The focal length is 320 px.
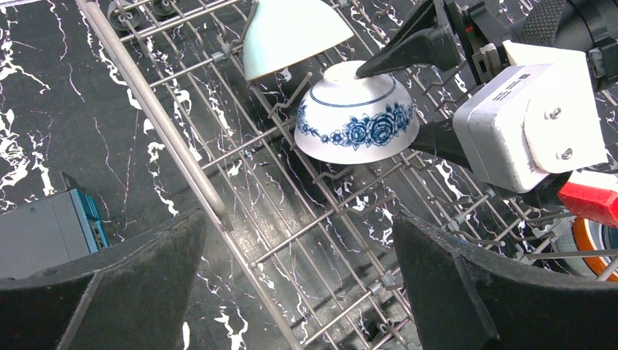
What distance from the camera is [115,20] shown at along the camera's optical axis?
35.5 centimetres

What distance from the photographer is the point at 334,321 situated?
0.303 meters

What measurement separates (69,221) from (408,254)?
287 mm

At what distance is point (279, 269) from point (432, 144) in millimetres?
198

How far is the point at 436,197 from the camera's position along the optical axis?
1.297 feet

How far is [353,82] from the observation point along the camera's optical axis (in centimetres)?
26.7

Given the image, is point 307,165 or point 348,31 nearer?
point 348,31

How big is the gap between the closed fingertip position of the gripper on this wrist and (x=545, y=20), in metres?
0.176

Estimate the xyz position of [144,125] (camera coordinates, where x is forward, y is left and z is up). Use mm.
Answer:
(354, 179, 59)

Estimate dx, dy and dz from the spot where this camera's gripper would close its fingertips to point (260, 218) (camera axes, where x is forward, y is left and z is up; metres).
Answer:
(0.200, 0.045, -0.027)

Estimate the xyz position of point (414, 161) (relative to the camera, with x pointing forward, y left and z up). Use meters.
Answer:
(0.408, -0.144, 0.021)

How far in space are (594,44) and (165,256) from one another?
0.761 ft

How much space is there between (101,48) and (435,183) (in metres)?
0.443

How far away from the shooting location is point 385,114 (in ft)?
0.843

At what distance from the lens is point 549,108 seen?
0.124 meters

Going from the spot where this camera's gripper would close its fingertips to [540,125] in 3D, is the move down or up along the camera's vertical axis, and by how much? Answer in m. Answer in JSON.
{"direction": "up", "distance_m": 0.039}

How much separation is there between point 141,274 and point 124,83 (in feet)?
1.137

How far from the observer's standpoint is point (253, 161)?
36.7cm

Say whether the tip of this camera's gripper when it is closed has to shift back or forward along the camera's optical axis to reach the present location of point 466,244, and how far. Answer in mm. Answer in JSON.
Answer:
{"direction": "back", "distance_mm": 49}

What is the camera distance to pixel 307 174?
374mm

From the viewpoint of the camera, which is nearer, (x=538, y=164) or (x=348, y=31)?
(x=538, y=164)

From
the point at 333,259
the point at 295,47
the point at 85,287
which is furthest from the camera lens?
the point at 333,259

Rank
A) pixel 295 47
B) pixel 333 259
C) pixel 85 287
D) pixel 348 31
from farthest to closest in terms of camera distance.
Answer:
pixel 333 259, pixel 348 31, pixel 295 47, pixel 85 287

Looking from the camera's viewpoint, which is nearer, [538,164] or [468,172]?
[538,164]

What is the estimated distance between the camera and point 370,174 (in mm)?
392

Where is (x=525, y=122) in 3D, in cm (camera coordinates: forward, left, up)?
(12.7, -9.1, 2.3)

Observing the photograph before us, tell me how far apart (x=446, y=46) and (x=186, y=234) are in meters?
0.162
